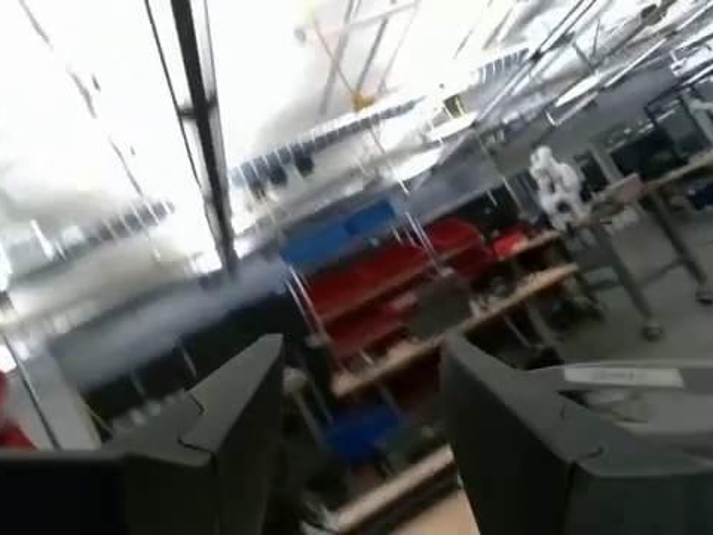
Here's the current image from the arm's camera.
Question: Range to the spot at (320, 336), in cm? No need to be exact. Format: JSON
Answer: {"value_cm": 356}

Question: Let me know the depth of the spot at (480, 407). I need it in cm. No need to be exact. Format: JSON
Answer: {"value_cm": 9}

Question: camera to the spot at (138, 85) distance pls
I need it in cm. No need to be exact. Format: JSON
Answer: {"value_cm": 277}

Question: How far would I have to move to get from the spot at (92, 80) to the spot at (606, 131) in a straight line, in cm? No need to be exact. Format: JSON
Answer: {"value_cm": 461}

Question: Please compute the straight-line distance between the spot at (480, 407) and the spot at (691, 143). I need it in cm. No need to be exact. Format: JSON
Answer: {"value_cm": 613}

Question: Which is closest to the camera between the spot at (691, 143) and the spot at (92, 80)? Format: JSON
Answer: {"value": "spot at (92, 80)"}

